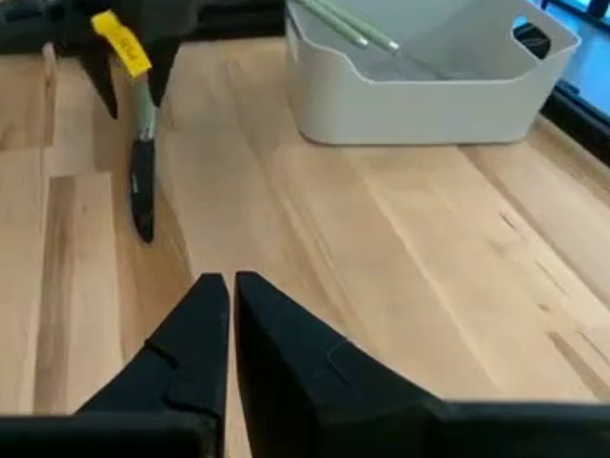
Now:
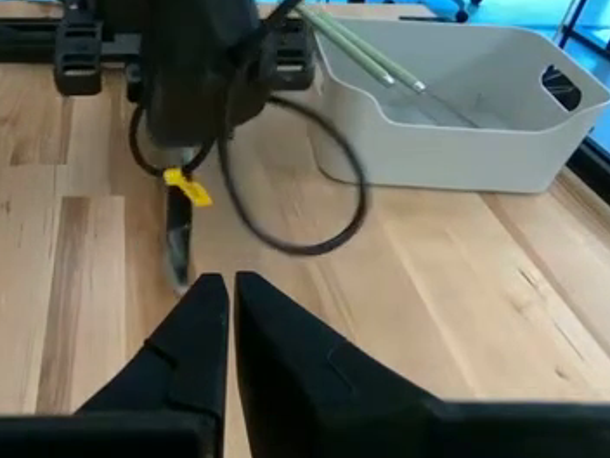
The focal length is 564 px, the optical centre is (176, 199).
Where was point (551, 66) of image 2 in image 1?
[523, 19]
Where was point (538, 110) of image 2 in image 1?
[509, 60]
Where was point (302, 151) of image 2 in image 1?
[283, 119]
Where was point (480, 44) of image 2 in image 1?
[452, 2]
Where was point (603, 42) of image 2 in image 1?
[584, 5]
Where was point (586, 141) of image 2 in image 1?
[559, 87]
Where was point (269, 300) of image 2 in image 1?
on the gripper
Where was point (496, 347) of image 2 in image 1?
[480, 287]
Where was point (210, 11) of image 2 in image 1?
moved
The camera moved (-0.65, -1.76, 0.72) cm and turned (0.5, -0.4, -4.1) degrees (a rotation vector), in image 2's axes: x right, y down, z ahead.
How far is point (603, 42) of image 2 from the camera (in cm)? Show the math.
Same point in image 1: (584, 5)
Lens distortion: too large to triangulate
Estimated depth ≈ 291.5 cm
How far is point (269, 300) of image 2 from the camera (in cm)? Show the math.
Same point in image 1: it moves with the camera, so can't triangulate
Estimated depth ≈ 8.9 cm
